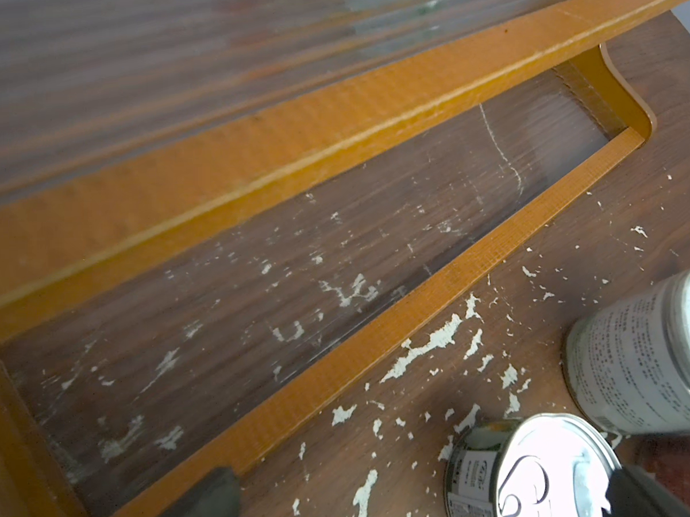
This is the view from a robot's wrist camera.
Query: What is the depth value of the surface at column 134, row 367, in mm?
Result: 219 mm.
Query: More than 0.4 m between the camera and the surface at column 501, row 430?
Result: No.
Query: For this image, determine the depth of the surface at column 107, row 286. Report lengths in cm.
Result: 8.4 cm.
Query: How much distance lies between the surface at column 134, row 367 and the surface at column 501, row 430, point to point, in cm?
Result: 18.9 cm.
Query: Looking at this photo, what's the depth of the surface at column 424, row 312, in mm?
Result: 228 mm.
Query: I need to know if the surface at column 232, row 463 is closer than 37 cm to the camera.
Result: Yes.
